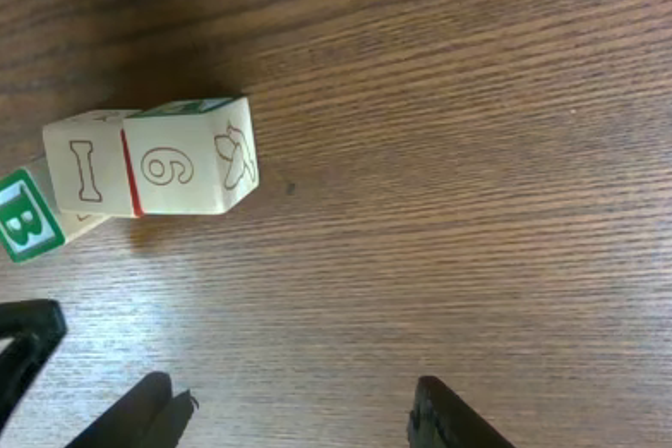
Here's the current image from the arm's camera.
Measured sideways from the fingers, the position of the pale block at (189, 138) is 1.1 inches to the left.
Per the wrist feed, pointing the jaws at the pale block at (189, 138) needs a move up.
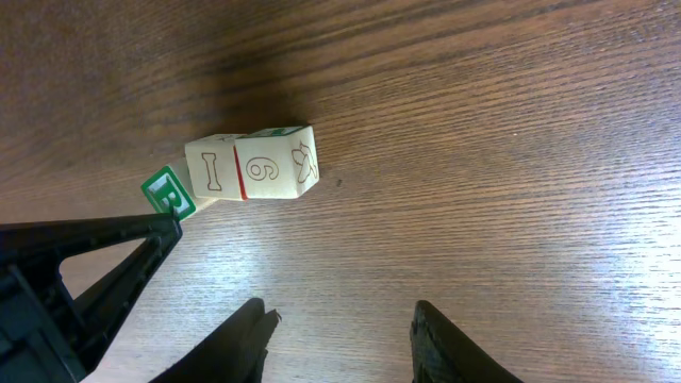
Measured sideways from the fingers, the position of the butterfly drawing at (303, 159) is 0.7 inches to the left.
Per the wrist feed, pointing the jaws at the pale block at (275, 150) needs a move up.
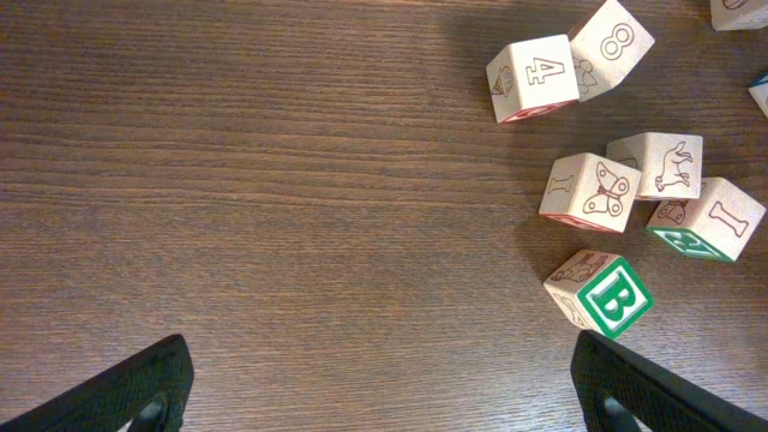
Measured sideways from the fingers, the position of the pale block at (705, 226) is 6.1 inches to the right.
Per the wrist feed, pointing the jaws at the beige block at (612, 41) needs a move up.
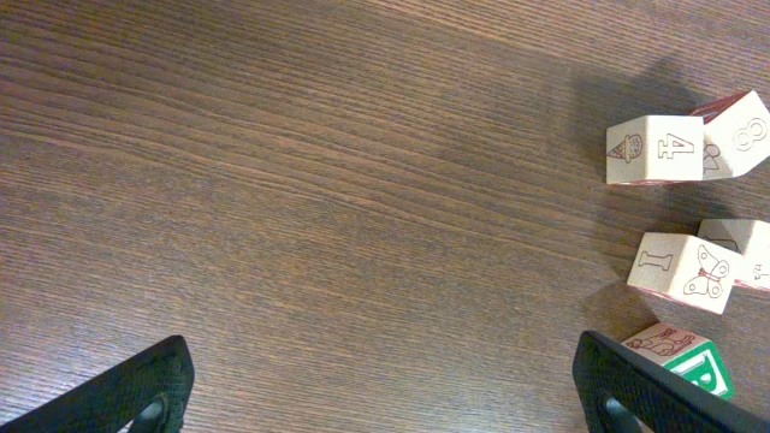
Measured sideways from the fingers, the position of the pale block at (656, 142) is 5.0 inches to the right.
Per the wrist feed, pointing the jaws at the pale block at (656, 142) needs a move up.
